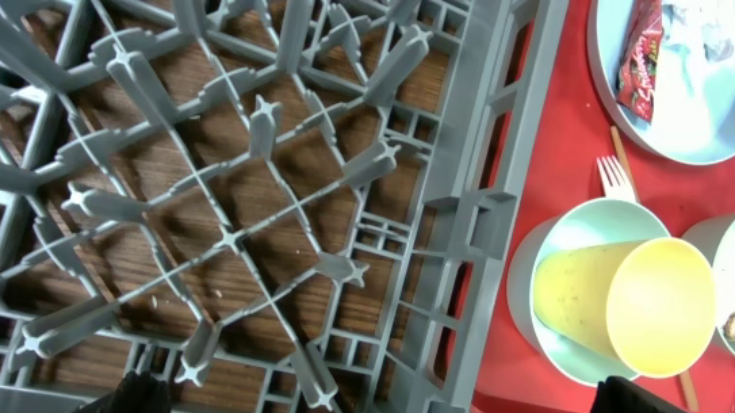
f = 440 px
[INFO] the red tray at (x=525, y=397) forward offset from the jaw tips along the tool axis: 16.3 cm
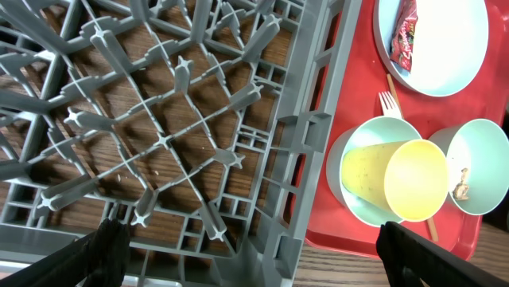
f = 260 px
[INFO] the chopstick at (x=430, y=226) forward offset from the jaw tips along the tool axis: 19.9 cm
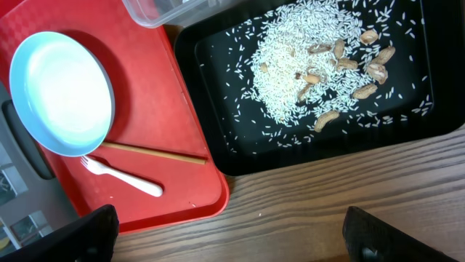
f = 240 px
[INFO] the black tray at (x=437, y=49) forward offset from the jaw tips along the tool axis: 17.9 cm
